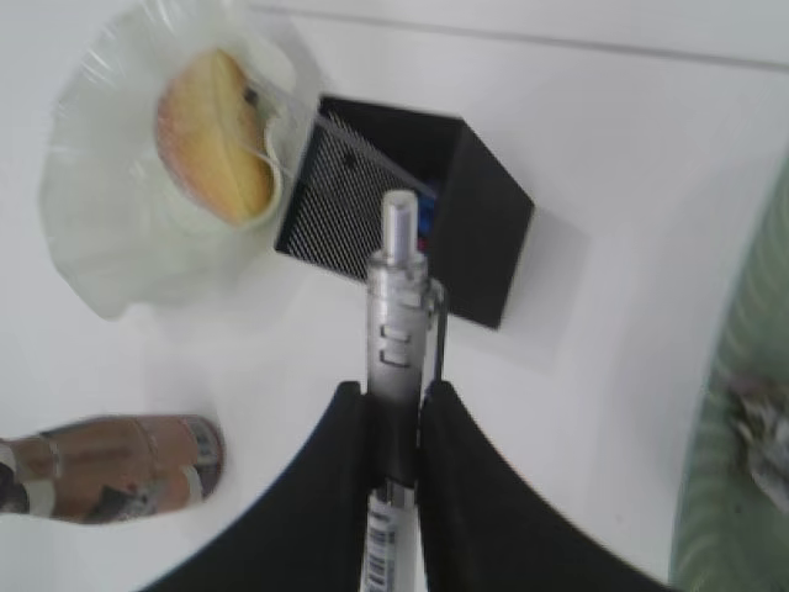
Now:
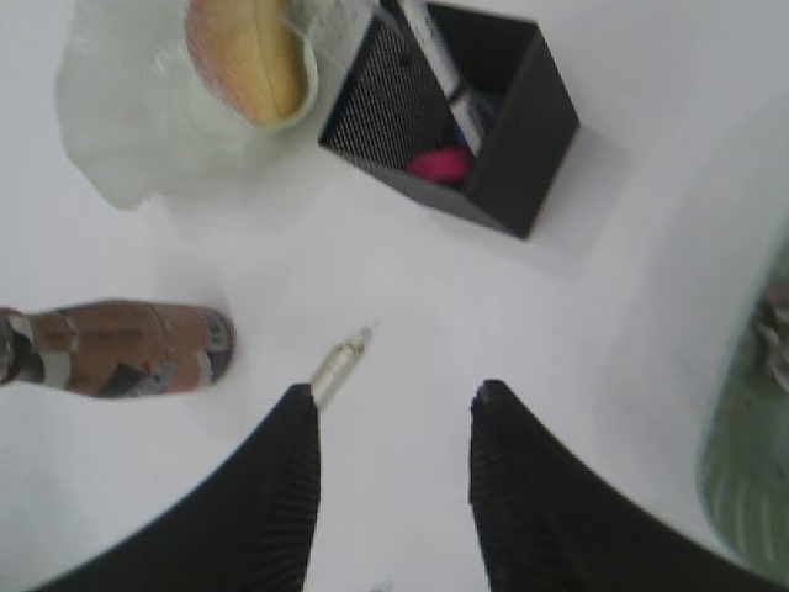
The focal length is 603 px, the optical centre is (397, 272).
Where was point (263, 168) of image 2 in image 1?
[245, 270]
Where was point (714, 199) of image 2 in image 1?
[671, 280]
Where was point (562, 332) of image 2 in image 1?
[537, 421]
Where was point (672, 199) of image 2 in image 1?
[631, 282]
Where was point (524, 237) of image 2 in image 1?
[495, 326]
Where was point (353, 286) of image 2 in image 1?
[332, 383]
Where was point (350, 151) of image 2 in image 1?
[309, 259]
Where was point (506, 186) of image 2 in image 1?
[458, 284]
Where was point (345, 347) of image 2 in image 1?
hidden
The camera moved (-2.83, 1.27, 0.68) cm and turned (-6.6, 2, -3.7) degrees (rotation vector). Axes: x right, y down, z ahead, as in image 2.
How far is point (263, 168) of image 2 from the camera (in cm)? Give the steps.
Same point in image 1: (245, 270)
Lens distortion: small
Without the rotation = (245, 270) rotated by (6.6, -2, 3.7) degrees = (224, 189)
Parallax in x = 224 - 263 = -39 px
Pixels from centre = 224 - 397 = -173 px
Depth = (focal length · move right - pixels from centre · move ahead) / parallax = (603 · (-2.83) - (-173) · 0.68) / (-39) = (-1706.49 - (-117.64)) / (-39) = -1588.85 / (-39) = 40.7 cm
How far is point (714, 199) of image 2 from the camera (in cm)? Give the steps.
Same point in image 1: (671, 280)
Lens distortion: small
Without the rotation = (671, 280) rotated by (6.6, -2, 3.7) degrees = (648, 228)
Parallax in x = 648 - 714 = -66 px
Pixels from centre = 648 - 397 = 251 px
Depth = (focal length · move right - pixels from centre · move ahead) / parallax = (603 · (-2.83) - 251 · 0.68) / (-66) = (-1706.49 - 170.68) / (-66) = -1877.17 / (-66) = 28.4 cm
